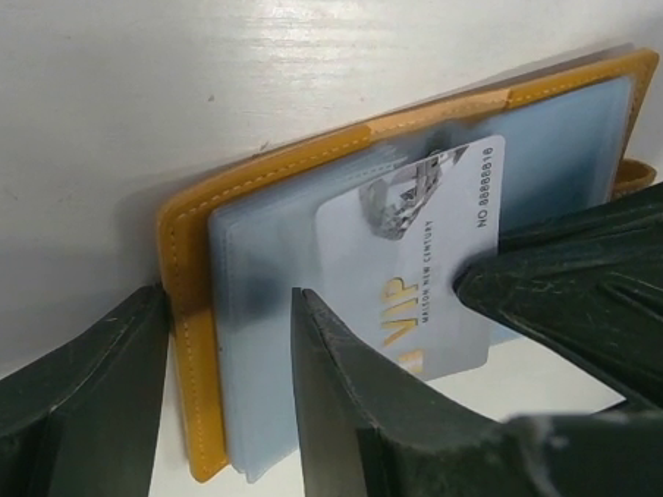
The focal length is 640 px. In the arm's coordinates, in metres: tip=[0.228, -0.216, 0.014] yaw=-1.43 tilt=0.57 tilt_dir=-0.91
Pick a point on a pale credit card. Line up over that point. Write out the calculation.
Pale credit card: pixel (407, 227)
Where the gripper would land: (229, 297)
Offset right in the picture: about 0.049 m
Offset up in the picture: about 0.005 m
Picture right, in the arm's axes = (cos(yaw), sin(yaw)) = (cos(-1.43), sin(-1.43)) = (0.140, -0.990)
Picture up, in the arm's axes = (-sin(yaw), cos(yaw)) = (0.990, 0.140)
Move = offset right * picture right + offset up * picture up = 0.049 * (0.140, -0.990) + 0.005 * (0.990, 0.140) = (0.012, -0.048) m
New position = tip + move = (0.228, -0.216) + (0.012, -0.048) = (0.240, -0.264) m
Length of the move = sqrt(0.012^2 + (-0.048)^2) = 0.049 m
Lined up before moving (within 0.02 m)? 0.049 >= 0.02, so no
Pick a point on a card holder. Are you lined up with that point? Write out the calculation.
Card holder: pixel (285, 162)
Where the gripper would land: (229, 297)
Offset right in the picture: about 0.018 m
Offset up in the picture: about 0.029 m
Picture right, in the arm's axes = (cos(yaw), sin(yaw)) = (cos(-1.43), sin(-1.43)) = (0.140, -0.990)
Picture up, in the arm's axes = (-sin(yaw), cos(yaw)) = (0.990, 0.140)
Move = offset right * picture right + offset up * picture up = 0.018 * (0.140, -0.990) + 0.029 * (0.990, 0.140) = (0.031, -0.014) m
New position = tip + move = (0.228, -0.216) + (0.031, -0.014) = (0.259, -0.230) m
Length of the move = sqrt(0.031^2 + (-0.014)^2) = 0.034 m
Lined up (within 0.02 m)? 0.034 >= 0.02, so no
